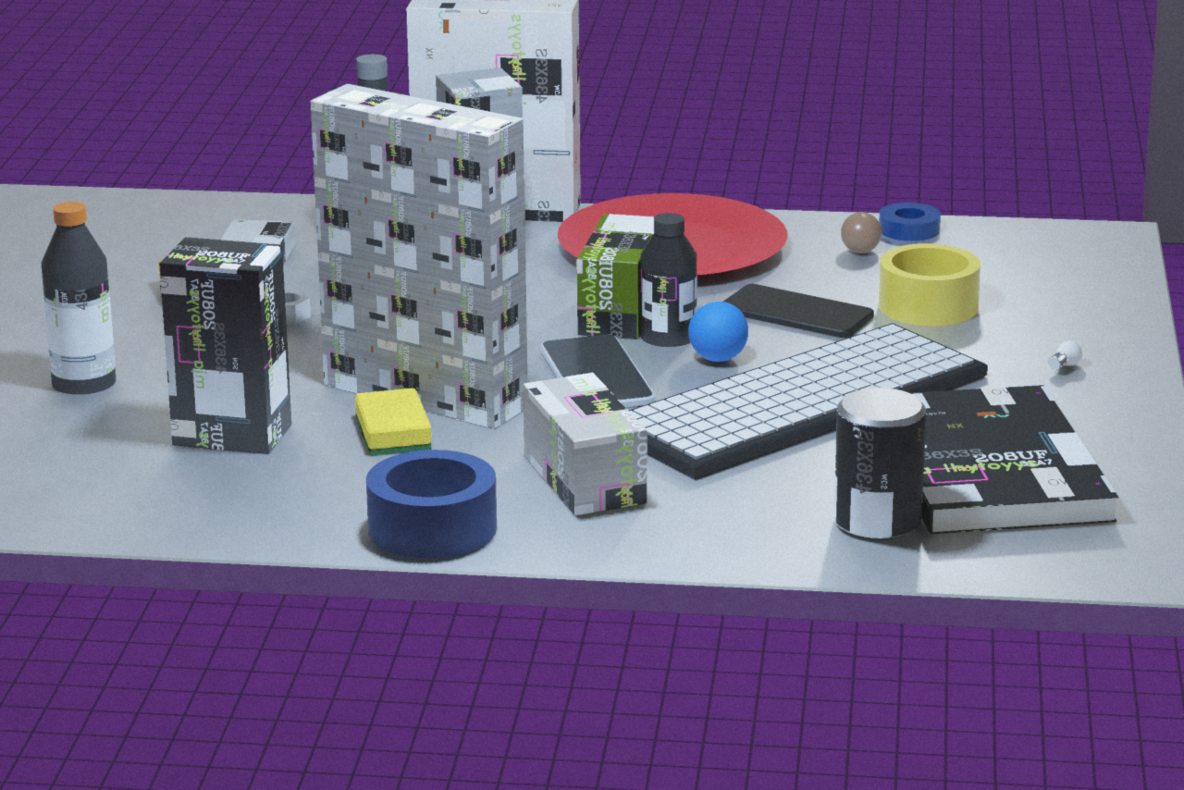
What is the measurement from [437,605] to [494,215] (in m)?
1.363

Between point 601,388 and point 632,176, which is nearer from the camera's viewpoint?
point 601,388

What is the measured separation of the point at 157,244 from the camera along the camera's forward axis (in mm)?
3122

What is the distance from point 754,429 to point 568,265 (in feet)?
1.563

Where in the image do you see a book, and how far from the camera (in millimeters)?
(1006,463), 2562 millimeters

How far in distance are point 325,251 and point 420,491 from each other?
0.302 meters

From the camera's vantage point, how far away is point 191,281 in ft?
8.508

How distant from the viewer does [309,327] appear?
2.914m

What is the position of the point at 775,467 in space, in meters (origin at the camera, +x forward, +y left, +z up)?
(2.614, -0.162, -0.064)

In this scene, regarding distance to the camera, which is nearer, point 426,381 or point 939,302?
point 426,381

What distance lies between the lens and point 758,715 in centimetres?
363.3

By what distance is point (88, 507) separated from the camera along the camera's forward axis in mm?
2551

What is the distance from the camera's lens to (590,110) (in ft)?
18.858

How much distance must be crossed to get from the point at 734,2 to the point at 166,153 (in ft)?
4.784

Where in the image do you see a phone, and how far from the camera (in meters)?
(800,310), 2.923 meters

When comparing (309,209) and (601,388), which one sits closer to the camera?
(601,388)

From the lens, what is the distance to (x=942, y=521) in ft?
8.174

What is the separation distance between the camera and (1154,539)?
248.1 centimetres

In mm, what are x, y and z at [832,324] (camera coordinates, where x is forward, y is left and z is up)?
(2890, -234, 69)
